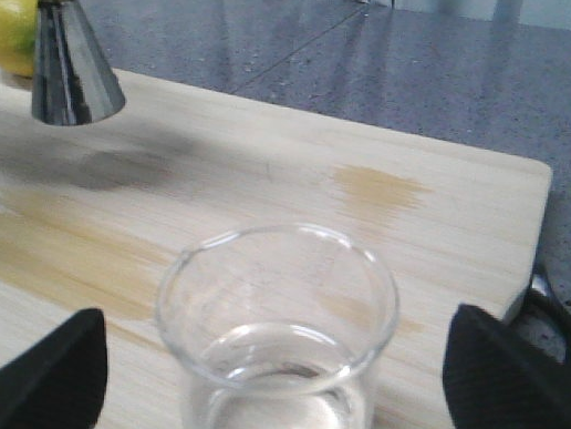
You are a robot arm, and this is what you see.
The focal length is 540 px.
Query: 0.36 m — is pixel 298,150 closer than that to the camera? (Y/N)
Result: Y
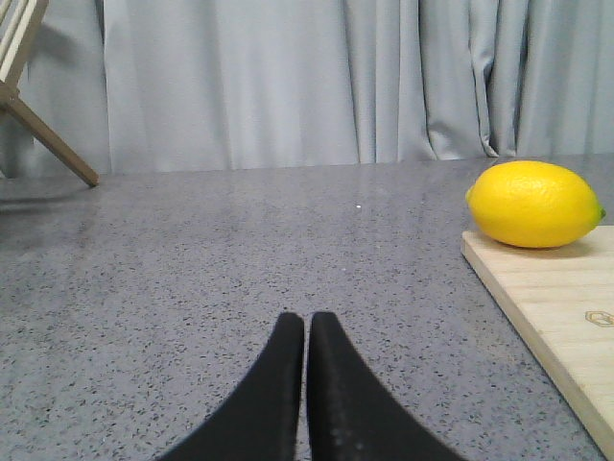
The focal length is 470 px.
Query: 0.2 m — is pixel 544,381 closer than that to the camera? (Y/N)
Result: N
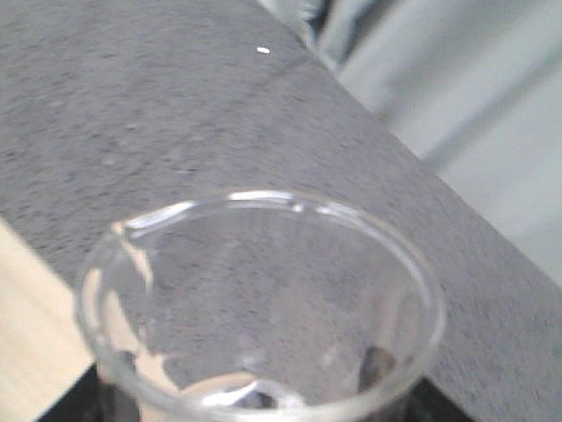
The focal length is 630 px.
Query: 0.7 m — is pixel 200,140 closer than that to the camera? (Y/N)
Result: Y
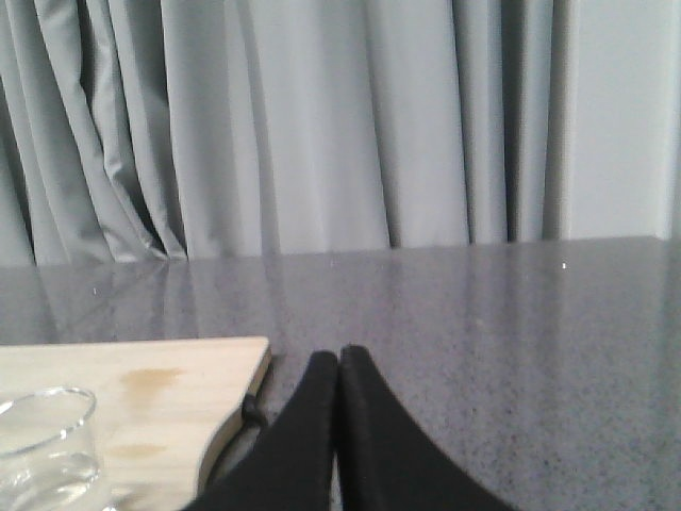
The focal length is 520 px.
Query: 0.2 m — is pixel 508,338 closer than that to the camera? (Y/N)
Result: N
